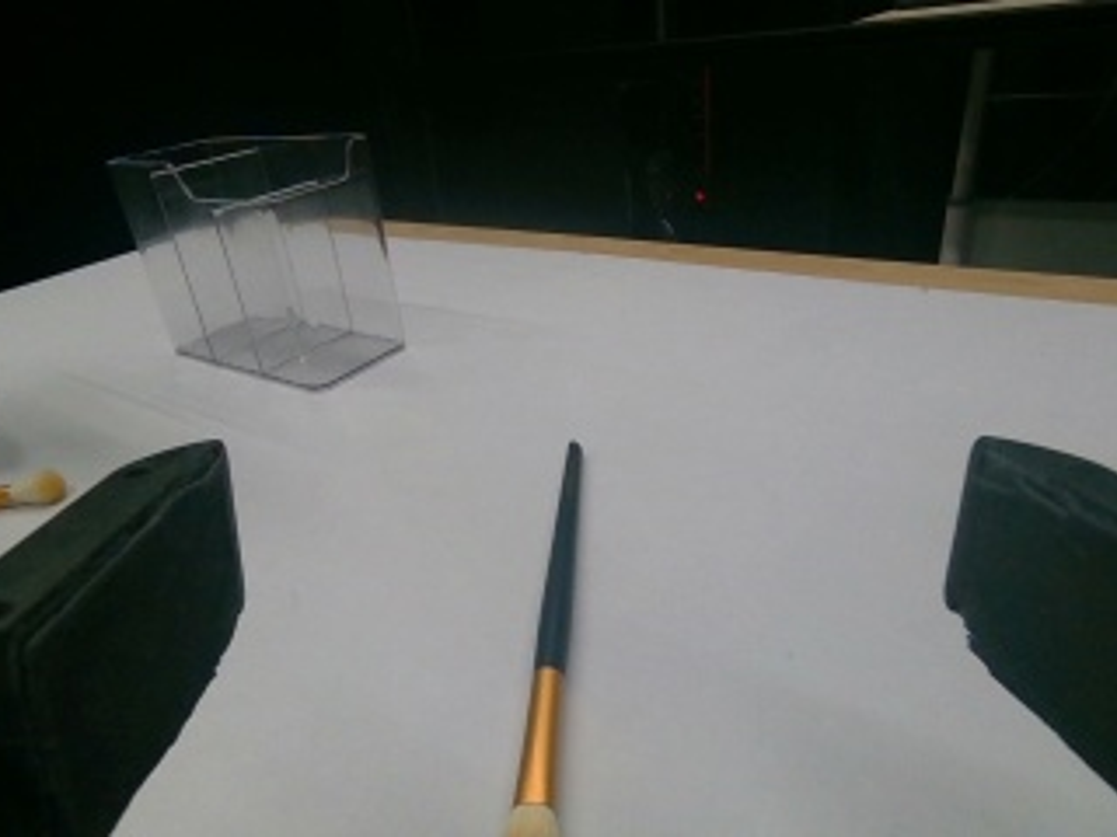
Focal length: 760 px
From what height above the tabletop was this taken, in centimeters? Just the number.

13.9

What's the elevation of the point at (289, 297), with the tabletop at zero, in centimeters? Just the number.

4.5

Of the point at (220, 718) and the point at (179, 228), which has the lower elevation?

point at (220, 718)

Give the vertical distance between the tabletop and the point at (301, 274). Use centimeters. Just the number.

5.3

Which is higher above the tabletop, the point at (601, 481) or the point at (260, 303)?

point at (260, 303)

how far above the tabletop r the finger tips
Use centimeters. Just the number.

8.0

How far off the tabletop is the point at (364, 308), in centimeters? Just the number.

2.8

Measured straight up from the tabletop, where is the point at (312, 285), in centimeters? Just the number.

4.6

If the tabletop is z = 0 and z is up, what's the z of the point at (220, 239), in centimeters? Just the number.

6.8

